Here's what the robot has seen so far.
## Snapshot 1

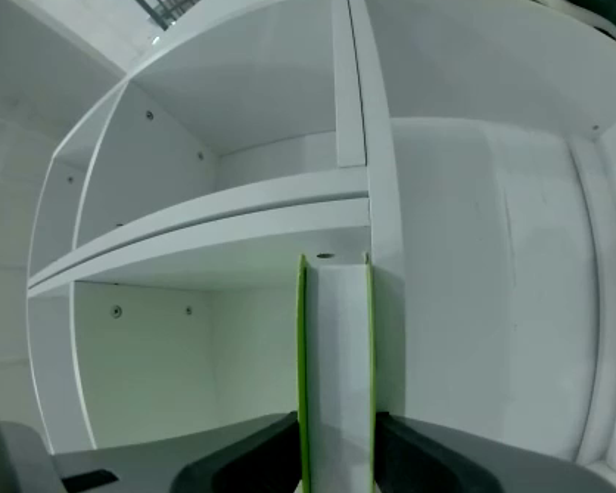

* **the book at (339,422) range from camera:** 2.9 in
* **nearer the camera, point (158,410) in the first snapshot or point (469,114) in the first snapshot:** point (158,410) in the first snapshot
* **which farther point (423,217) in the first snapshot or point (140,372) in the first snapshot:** point (423,217) in the first snapshot
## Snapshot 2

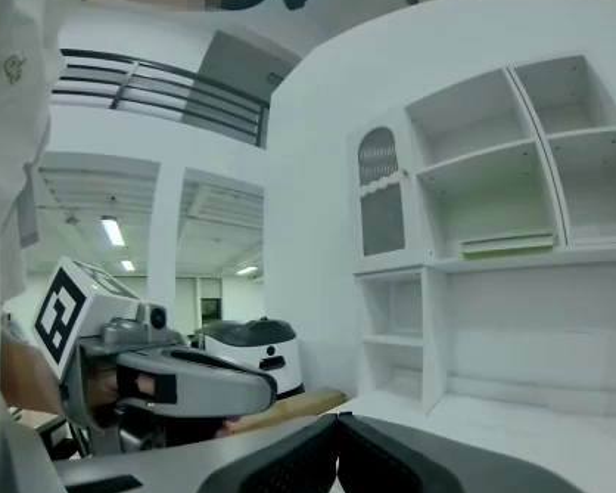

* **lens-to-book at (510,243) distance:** 17.0 in
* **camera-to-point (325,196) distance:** 58.1 in
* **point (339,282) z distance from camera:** 49.3 in
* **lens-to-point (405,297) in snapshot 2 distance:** 35.1 in
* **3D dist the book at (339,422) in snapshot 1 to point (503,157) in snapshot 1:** 18.9 in
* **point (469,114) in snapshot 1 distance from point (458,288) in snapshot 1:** 12.6 in
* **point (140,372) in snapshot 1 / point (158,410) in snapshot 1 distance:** 2.5 in
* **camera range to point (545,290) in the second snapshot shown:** 18.9 in
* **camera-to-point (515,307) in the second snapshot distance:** 21.6 in
